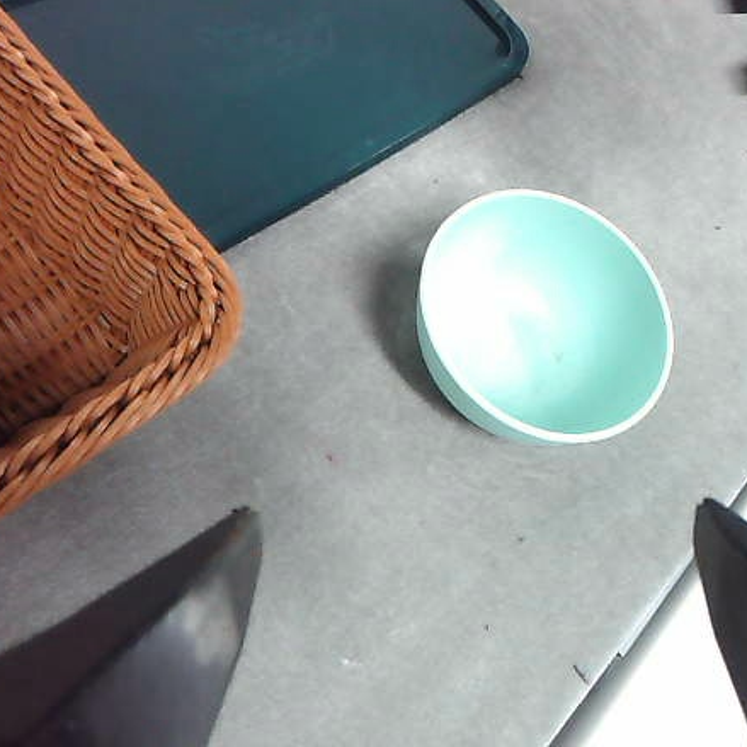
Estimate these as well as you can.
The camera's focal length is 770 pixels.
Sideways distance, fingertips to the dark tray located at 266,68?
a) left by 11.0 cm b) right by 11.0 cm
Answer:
a
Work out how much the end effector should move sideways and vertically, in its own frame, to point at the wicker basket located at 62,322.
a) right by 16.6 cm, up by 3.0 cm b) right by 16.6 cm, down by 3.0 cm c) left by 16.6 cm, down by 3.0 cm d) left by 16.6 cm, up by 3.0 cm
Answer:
c
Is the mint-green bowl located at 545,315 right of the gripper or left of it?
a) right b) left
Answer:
a
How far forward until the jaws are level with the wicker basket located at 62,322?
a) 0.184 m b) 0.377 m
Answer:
a
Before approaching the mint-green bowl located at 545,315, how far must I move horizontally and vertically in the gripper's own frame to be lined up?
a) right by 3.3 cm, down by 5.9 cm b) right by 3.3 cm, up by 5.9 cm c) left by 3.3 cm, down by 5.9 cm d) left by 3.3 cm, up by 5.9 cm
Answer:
a
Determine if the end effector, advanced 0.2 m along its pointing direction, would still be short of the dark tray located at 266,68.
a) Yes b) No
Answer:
a
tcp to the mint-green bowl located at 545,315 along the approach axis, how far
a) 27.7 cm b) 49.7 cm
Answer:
a
